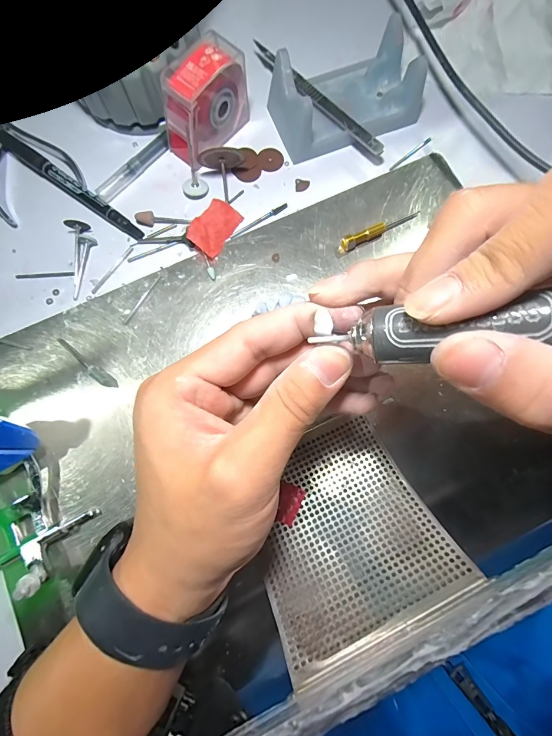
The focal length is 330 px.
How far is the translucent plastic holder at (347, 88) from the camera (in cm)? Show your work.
Edge pixels: (269, 114), (426, 61)
Physical size across the line of sight ≈ 12.5 cm
Size in pixels = √((426 - 269)² + (114 - 61)²) = 166 px
Depth = focal length × physical size / size in pixels = 330 × 12.5 / 166 = 24.8 cm
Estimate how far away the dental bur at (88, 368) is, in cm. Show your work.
Edge pixels: (57, 339), (117, 388)
Physical size across the line of sight ≈ 5.3 cm
Size in pixels = √((117 - 57)² + (388 - 339)²) = 77 px
Depth = focal length × physical size / size in pixels = 330 × 5.3 / 77 = 22.7 cm
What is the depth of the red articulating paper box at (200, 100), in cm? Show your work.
Edge pixels: (199, 40), (198, 169)
Physical size across the line of sight ≈ 9.2 cm
Size in pixels = √((199 - 198)² + (169 - 40)²) = 129 px
Depth = focal length × physical size / size in pixels = 330 × 9.2 / 129 = 23.5 cm
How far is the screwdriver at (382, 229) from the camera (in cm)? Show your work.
Edge pixels: (338, 249), (419, 211)
Physical size across the line of sight ≈ 6.6 cm
Size in pixels = √((419 - 338)² + (249 - 211)²) = 89 px
Depth = focal length × physical size / size in pixels = 330 × 6.6 / 89 = 24.5 cm
